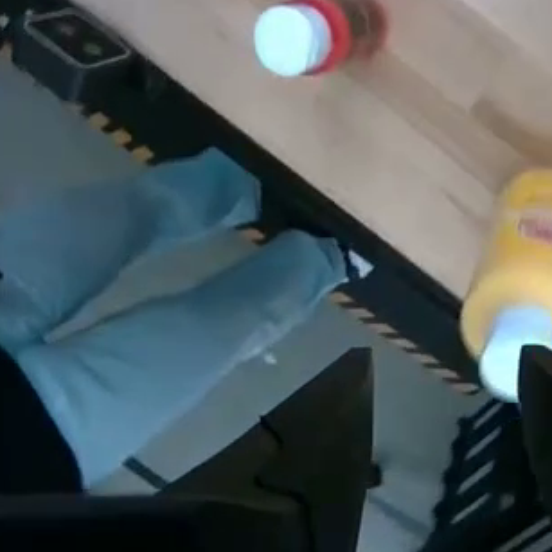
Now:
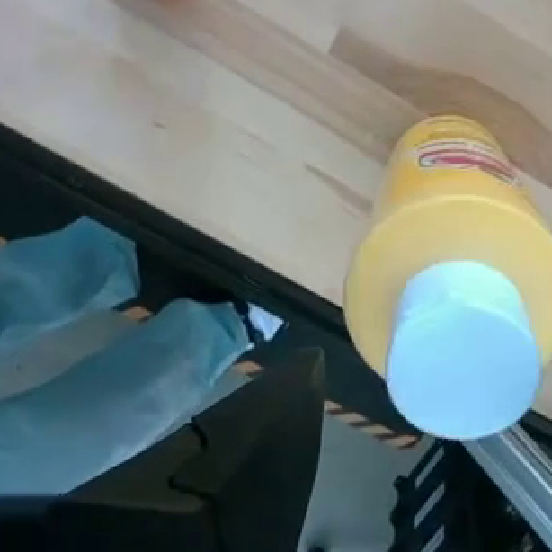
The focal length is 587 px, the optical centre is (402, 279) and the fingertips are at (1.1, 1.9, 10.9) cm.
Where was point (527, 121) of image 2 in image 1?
out of view
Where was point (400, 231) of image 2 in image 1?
[503, 279]
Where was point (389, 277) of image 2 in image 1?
[490, 309]
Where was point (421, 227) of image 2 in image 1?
[515, 280]
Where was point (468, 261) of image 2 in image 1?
[535, 308]
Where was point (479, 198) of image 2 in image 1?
[549, 268]
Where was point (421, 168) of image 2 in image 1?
[519, 233]
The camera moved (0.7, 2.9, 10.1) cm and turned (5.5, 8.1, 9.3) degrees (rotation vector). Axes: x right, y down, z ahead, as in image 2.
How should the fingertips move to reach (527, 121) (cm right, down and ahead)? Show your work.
Match in image 1: out of view, so can't triangulate
Depth ≈ 24.1 cm
Right of the camera = (x - centre x) * depth / focal length = (527 - 402) * 24.1 / 587 = 5.1 cm
Down from the camera = (y - centre y) * depth / focal length = (121 - 279) * 24.1 / 587 = -6.5 cm
From the fingertips = (right, down, depth) - fingertips = (5.1, -6.5, 24.1) - (1.1, 1.9, 10.9) = (4.0, -8.4, 13.2) cm
Between the fingers? no
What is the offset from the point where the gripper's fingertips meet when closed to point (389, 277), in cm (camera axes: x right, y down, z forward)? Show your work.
Match in image 1: (490, 309)
Lens distortion: small
Without the rotation = (490, 309) rotated by (-5.5, -8.1, -9.3) degrees = (415, 357)
Disparity in y = 357 - 277 = 80 px
Pixels from centre = 357 - 279 = 78 px
Depth = (focal length * move down - pixels from centre * move ahead) / disparity = (587 * 2.9 - 78 * 10.1) / 80 = (1702.3 - 787.8) / 80 = 914.5 / 80 = 11.4 cm
Right of the camera = (x - centre x) * depth / focal length = (389 - 402) * 11.4 / 587 = -0.3 cm
Down from the camera = (y - centre y) * depth / focal length = (277 - 279) * 11.4 / 587 = 0.0 cm
From the fingertips = (right, down, depth) - fingertips = (-0.3, 0.0, 11.4) - (1.1, 1.9, 10.9) = (-1.4, -1.9, 0.5) cm
Between the fingers? maybe
